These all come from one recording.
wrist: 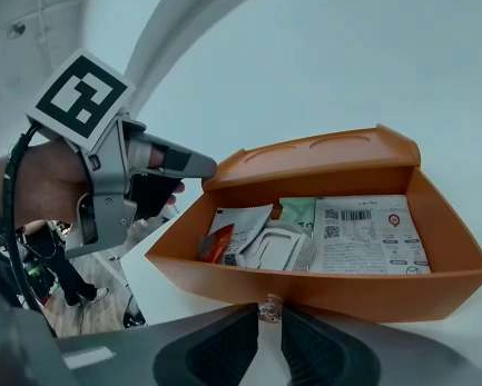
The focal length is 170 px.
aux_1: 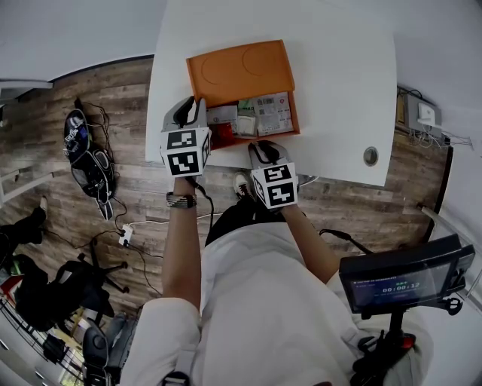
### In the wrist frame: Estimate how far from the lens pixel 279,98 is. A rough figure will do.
roughly 55 cm

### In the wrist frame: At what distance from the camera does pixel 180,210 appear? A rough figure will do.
roughly 184 cm

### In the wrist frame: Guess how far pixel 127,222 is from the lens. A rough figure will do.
roughly 13 cm

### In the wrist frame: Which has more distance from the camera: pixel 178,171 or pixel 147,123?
pixel 147,123

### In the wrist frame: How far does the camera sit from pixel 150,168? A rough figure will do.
roughly 15 cm

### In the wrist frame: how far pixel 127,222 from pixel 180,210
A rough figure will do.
roughly 180 cm

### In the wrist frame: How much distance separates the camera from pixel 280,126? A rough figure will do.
roughly 60 cm

